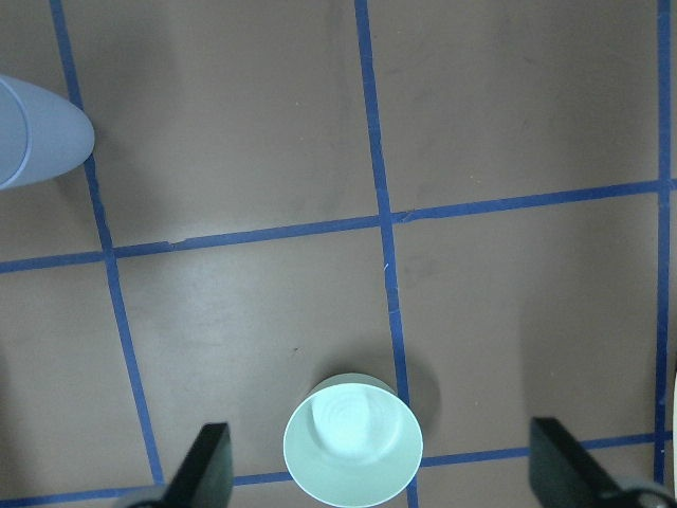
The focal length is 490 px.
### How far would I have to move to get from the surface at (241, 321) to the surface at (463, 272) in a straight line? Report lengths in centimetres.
about 20.1 centimetres

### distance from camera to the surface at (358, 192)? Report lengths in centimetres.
about 41.3 centimetres

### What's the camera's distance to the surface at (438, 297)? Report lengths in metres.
about 0.432 metres

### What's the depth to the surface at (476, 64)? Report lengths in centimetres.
about 39.0 centimetres

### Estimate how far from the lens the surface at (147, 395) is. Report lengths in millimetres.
about 455 millimetres

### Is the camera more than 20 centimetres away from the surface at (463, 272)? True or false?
true

